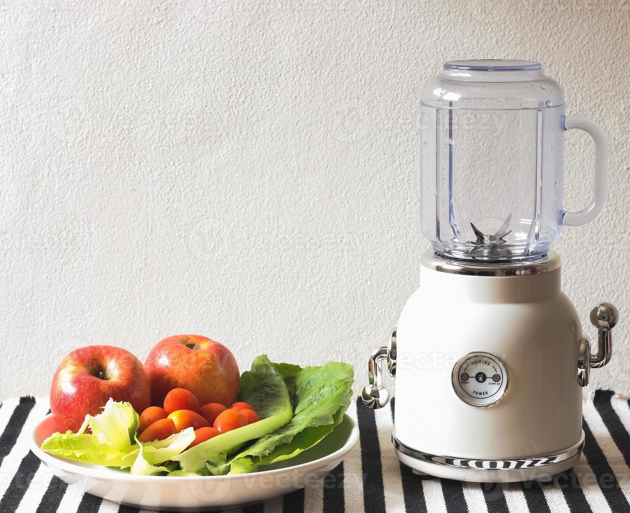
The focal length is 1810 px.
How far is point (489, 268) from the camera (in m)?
1.307
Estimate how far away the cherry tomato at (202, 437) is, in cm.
129.2
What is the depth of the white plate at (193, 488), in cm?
126.6
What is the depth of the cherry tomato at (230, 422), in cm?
131.1
